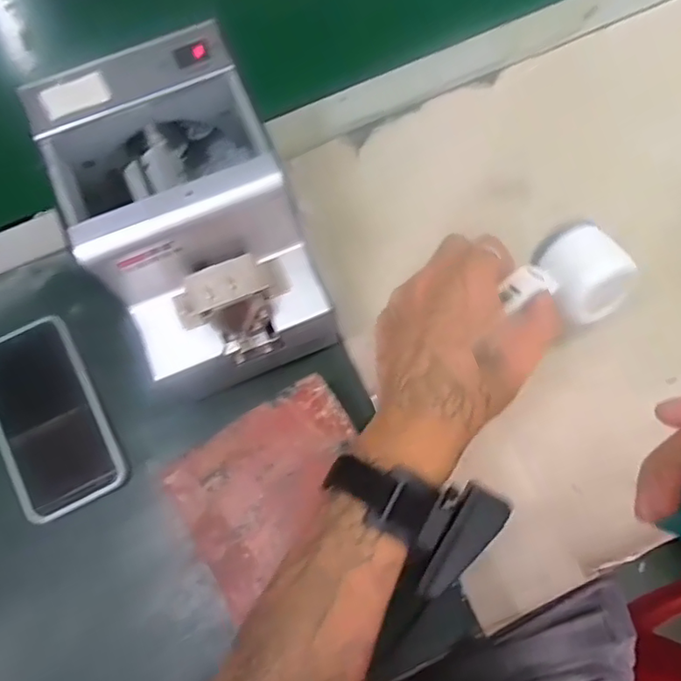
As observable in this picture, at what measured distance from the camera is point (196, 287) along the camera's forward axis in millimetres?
359

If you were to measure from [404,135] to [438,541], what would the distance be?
338 mm

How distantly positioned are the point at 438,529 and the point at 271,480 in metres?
0.125

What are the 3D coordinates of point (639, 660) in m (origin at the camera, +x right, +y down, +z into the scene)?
(0.291, 0.311, 0.523)

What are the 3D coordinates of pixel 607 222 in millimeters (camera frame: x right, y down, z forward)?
(223, -98, 474)

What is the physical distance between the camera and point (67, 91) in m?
0.346

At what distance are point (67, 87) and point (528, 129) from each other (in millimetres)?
350

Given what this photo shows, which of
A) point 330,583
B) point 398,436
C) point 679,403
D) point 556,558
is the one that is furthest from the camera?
point 556,558

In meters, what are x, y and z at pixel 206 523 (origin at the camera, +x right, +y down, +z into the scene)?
(-0.088, 0.120, 0.374)

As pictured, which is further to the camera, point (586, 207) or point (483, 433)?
point (586, 207)

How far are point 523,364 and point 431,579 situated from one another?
0.134 metres

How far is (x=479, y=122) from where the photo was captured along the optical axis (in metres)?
0.494

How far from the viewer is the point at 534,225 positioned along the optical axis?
0.494 meters

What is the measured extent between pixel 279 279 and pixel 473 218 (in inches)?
8.08

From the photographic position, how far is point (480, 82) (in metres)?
0.503

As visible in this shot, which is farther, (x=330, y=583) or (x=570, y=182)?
(x=570, y=182)

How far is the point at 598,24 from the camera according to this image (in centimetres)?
51.6

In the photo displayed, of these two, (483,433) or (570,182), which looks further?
(570,182)

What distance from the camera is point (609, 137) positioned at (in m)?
0.493

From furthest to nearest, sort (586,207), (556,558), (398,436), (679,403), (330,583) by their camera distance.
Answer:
(586,207)
(556,558)
(398,436)
(330,583)
(679,403)

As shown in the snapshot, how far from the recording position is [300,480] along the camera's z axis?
382 mm

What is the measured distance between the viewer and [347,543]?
28.9cm

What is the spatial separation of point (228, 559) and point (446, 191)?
0.342 m
